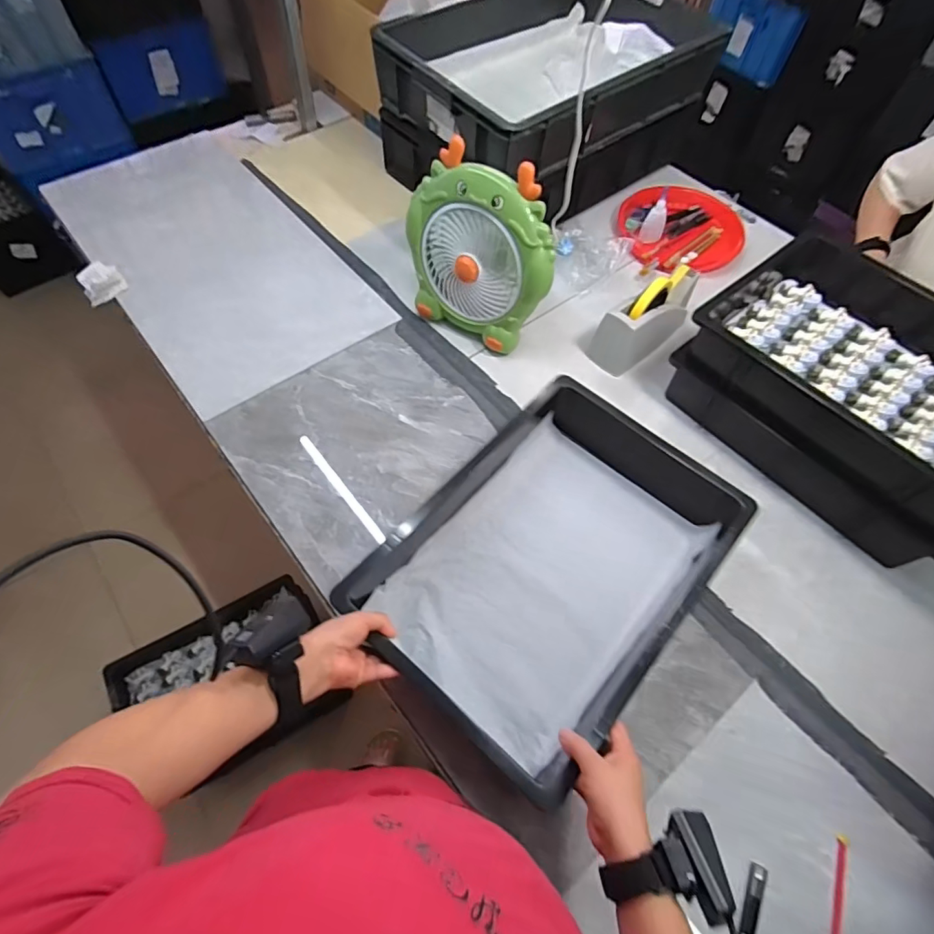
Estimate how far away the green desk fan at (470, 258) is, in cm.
82.3
